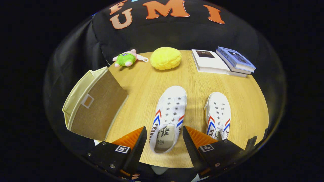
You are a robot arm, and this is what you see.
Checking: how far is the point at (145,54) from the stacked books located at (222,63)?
About 0.577 meters
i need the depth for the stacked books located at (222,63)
About 0.353 meters
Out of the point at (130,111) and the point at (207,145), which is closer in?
The point at (207,145)
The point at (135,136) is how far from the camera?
About 0.103 meters
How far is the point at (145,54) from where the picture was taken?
About 0.605 meters
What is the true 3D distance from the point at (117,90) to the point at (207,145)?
About 0.302 meters
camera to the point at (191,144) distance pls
About 0.082 meters
